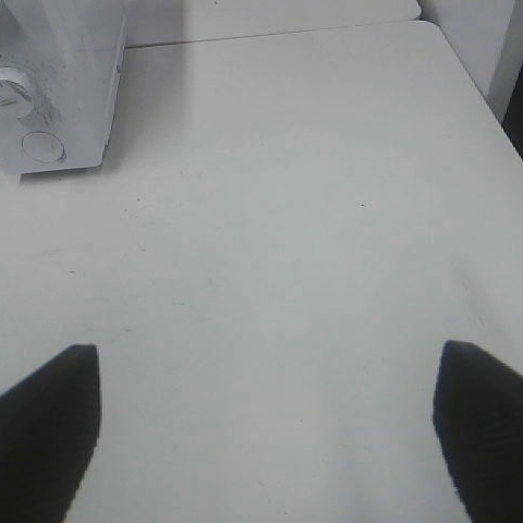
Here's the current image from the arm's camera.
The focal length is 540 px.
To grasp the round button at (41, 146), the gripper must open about 0.036 m.
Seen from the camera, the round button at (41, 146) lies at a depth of 0.496 m.
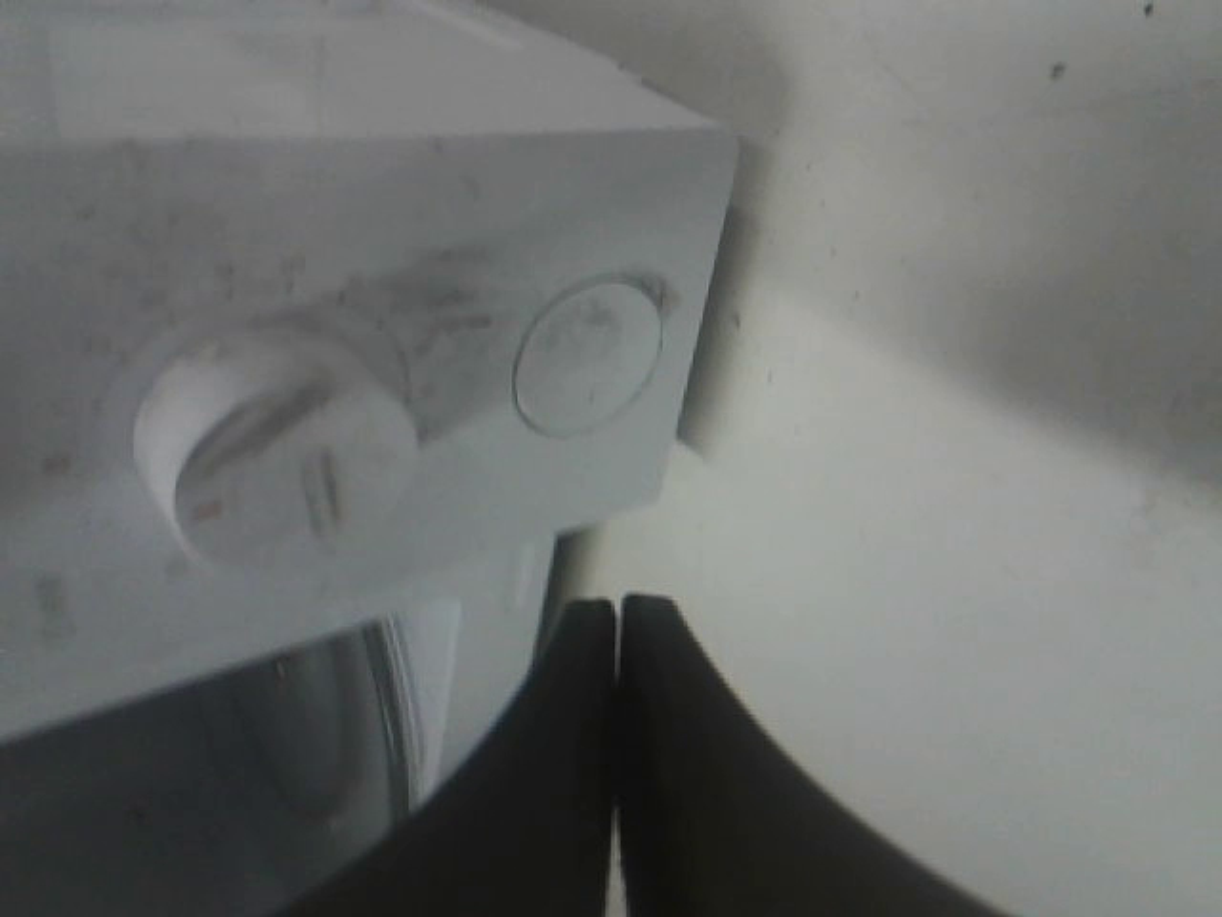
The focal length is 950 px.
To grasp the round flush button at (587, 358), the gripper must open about 0.034 m.
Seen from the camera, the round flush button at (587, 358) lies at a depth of 0.185 m.
